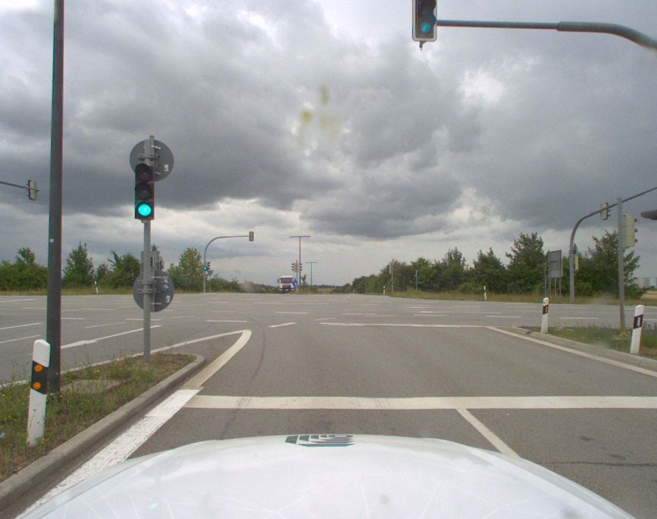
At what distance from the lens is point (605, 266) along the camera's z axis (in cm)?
3557

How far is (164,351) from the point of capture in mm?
8132

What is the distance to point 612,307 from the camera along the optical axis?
2423 centimetres

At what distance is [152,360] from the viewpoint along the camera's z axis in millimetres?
6979

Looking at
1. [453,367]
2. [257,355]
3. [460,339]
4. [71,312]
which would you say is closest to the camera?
[453,367]

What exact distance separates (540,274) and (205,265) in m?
36.9

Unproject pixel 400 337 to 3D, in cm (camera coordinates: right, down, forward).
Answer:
(188, 206, 1101)

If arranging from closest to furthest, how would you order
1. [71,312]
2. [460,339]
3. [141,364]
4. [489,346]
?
[141,364] < [489,346] < [460,339] < [71,312]

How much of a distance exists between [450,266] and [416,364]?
4145cm

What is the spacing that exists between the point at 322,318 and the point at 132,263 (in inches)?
1441

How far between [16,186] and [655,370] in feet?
83.8

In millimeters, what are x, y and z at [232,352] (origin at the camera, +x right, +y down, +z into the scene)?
(-1995, 1904, 8431)

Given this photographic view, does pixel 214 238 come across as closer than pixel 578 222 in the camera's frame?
No

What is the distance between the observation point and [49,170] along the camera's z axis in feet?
13.0

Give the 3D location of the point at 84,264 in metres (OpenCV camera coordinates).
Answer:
(-26.13, 0.60, 43.26)

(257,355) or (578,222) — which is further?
(578,222)

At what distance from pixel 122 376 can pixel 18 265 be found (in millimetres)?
42869

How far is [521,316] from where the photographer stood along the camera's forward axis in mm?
17329

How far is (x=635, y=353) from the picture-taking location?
8.35 m

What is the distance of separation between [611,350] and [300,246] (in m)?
41.9

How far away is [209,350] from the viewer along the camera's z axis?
860 cm

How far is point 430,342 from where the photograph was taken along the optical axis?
33.0ft

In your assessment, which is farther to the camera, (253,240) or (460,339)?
(253,240)
